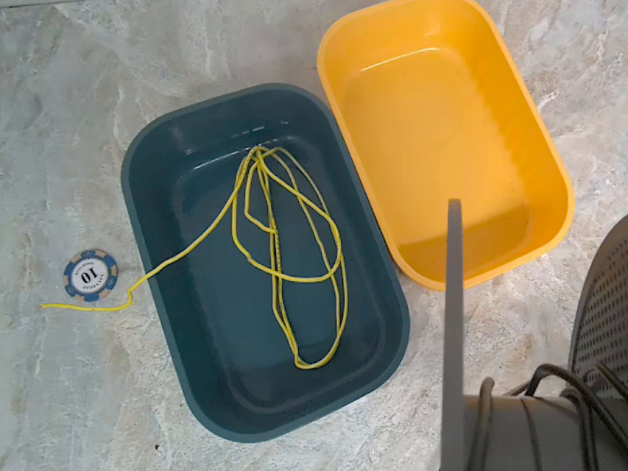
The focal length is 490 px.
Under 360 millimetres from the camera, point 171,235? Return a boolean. False
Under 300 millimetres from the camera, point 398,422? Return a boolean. False
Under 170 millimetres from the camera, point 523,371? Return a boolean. False
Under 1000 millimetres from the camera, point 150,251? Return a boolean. True
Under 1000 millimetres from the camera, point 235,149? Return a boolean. True
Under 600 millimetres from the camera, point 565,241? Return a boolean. True
